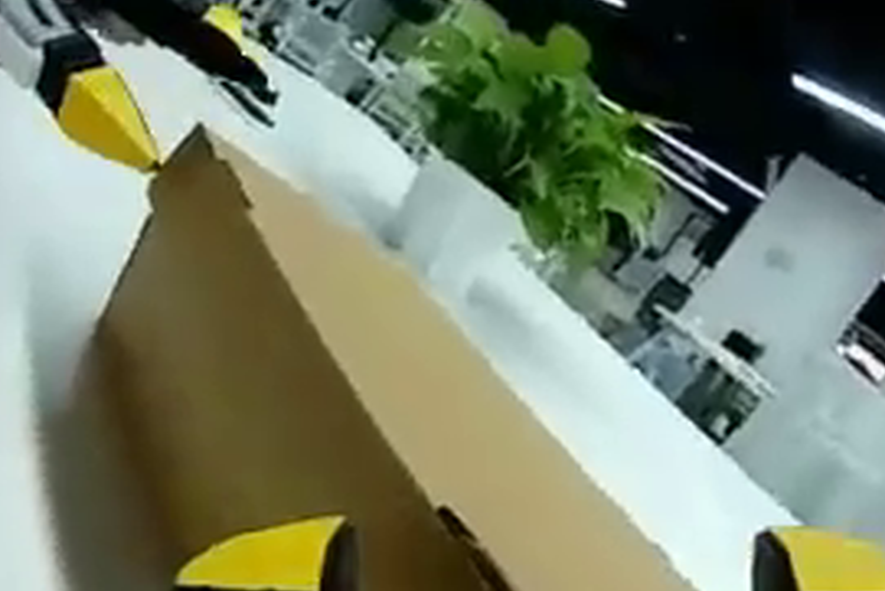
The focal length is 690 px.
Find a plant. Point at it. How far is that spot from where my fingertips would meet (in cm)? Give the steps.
Where the fingertips would meet: at (589, 504), depth ≈ 12.8 cm
Plant: at (517, 112), depth ≈ 75.5 cm
Forward = object depth - fingertip depth = 75.5 - 12.8 = 62.7 cm
Right of the fingertips ≈ -2.7 cm
Down from the fingertips ≈ -17.8 cm
Distance = √(forward² + right² + down²) = √(62.7² + (-2.7)² + (-17.8)²) = 65.2 cm
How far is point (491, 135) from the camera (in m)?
0.771
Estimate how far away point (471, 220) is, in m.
0.801
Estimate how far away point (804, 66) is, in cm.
414.5
